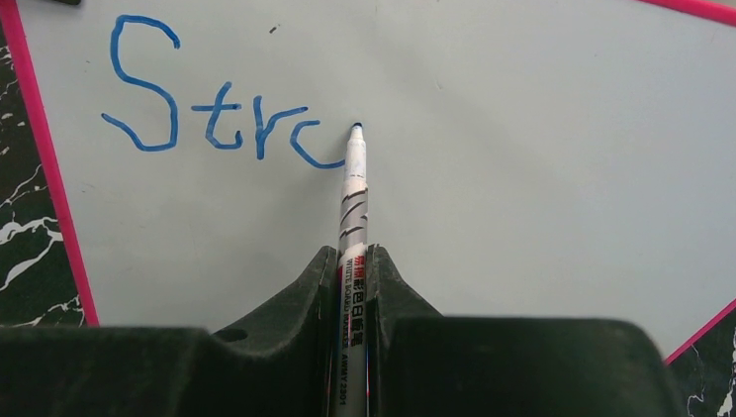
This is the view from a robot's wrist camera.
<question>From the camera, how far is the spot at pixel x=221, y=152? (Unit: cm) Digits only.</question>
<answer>19.1</answer>
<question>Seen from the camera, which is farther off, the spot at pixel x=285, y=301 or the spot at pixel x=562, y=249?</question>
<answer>spot at pixel x=562, y=249</answer>
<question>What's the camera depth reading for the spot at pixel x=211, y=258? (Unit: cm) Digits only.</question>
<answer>23.0</answer>
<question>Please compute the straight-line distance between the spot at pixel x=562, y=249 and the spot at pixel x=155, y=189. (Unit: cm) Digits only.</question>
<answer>21.9</answer>
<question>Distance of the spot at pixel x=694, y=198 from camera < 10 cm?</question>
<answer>no</answer>
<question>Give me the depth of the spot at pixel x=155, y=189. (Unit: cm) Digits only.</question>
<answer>20.1</answer>
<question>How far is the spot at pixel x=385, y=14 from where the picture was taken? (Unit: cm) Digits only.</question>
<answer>15.7</answer>
